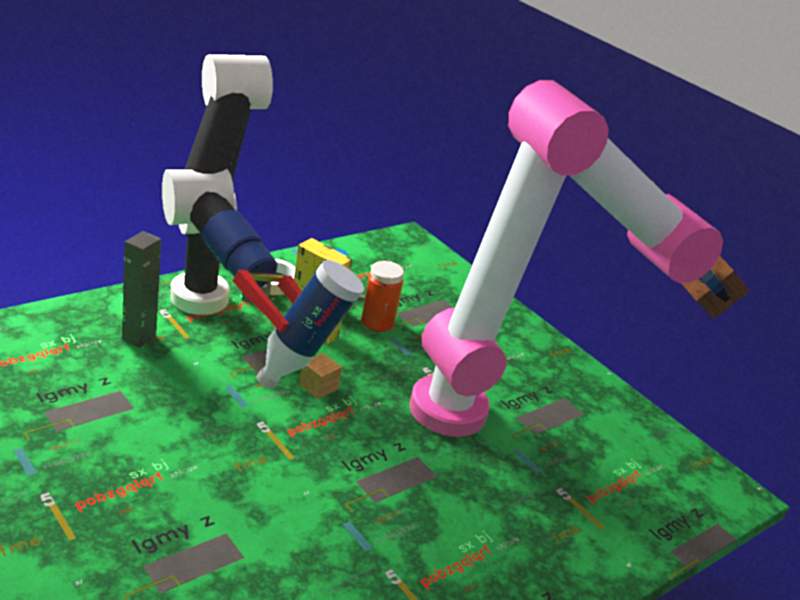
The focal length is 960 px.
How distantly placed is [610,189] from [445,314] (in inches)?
13.49

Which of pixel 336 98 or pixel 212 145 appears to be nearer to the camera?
pixel 212 145

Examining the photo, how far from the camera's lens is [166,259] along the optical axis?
10.717 ft

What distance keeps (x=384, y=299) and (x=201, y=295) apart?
0.336m

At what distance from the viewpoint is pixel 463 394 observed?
1567 millimetres

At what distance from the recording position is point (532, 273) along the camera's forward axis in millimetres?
3639

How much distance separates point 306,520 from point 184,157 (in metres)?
2.803

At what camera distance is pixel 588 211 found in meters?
4.195

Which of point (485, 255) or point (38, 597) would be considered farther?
point (485, 255)

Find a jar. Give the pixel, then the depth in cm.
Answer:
(382, 296), 177.9 cm

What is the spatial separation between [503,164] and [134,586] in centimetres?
347.1

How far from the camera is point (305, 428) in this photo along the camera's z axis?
61.40 inches

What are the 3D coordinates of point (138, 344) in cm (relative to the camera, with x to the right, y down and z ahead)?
(-45.0, 7.7, 165.4)

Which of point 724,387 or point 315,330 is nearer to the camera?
point 315,330

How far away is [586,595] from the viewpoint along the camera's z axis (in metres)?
1.366

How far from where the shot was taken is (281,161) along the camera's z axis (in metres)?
4.069

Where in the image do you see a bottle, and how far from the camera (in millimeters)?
[310,321], 1257 millimeters

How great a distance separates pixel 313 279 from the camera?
125.6cm

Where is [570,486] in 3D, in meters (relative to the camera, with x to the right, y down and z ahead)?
(0.276, 0.302, 1.556)
